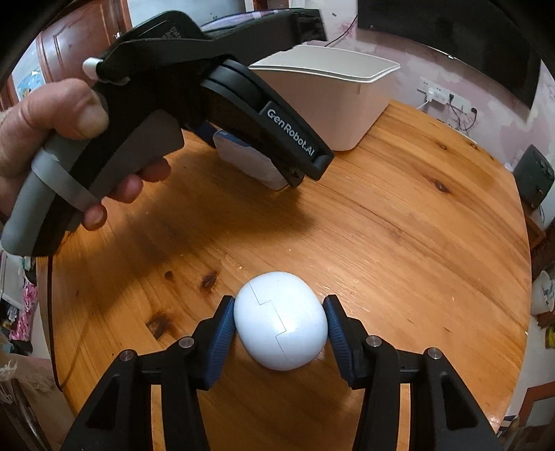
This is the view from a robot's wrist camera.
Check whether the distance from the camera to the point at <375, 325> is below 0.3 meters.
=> yes
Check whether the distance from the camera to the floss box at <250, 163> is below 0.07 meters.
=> no
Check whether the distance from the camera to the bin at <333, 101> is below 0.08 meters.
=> no
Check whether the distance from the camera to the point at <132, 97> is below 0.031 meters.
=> no
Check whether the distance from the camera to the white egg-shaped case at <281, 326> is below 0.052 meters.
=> no
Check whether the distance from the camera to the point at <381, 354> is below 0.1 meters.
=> yes
